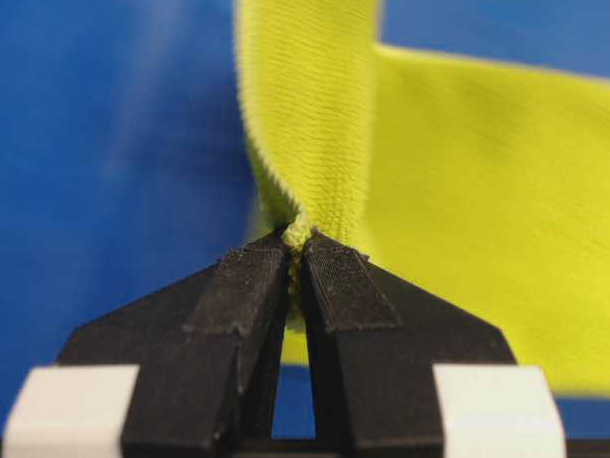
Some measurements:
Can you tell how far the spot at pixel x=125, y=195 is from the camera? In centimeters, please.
Approximately 25.8 cm.
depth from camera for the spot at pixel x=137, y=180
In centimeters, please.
26.0 cm.
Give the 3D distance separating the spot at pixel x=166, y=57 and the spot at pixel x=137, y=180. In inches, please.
2.4 in
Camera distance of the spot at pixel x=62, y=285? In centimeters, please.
It's roughly 24.6 cm from the lens.
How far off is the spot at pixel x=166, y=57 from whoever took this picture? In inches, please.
Estimated at 11.0 in.
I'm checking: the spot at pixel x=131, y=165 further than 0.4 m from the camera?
no
